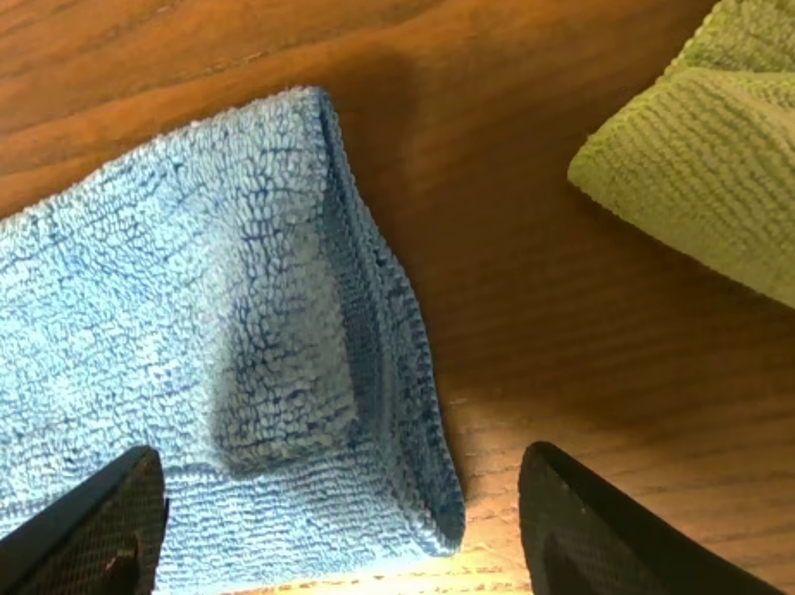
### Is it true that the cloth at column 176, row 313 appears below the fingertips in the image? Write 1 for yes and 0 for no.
0

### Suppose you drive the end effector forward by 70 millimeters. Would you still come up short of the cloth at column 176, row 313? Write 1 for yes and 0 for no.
0

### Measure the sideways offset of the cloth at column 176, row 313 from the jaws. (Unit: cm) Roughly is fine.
4 left

